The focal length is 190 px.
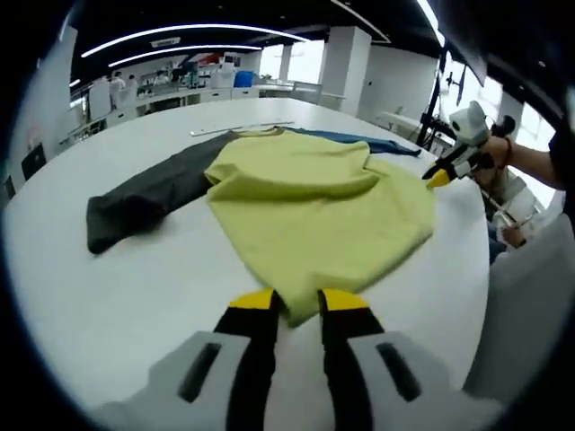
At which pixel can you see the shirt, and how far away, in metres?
(314, 206), 0.208 metres

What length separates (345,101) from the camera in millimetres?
3811

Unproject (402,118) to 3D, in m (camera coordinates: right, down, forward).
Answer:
(1.395, -1.223, 1.963)

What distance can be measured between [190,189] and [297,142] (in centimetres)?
23.7

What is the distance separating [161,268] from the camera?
12.1 centimetres

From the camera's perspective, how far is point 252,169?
250mm

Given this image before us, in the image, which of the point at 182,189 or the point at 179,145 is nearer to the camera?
the point at 182,189

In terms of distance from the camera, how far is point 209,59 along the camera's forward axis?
14.614 ft

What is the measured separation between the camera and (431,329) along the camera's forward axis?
0.104 m

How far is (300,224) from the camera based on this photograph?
0.600 ft

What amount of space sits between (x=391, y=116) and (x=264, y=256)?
2.380 m

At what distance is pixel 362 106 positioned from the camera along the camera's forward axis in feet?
14.881

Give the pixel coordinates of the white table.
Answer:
(134, 287)

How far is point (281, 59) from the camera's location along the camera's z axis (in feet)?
16.574

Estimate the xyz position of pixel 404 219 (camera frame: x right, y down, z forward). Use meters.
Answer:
(0.139, 0.010, 0.213)

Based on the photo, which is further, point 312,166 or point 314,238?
point 312,166

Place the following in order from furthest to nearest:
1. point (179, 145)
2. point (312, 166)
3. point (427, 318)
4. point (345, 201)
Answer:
point (179, 145), point (312, 166), point (345, 201), point (427, 318)

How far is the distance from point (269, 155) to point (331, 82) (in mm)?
4676

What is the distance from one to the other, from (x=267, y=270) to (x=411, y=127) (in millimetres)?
2220
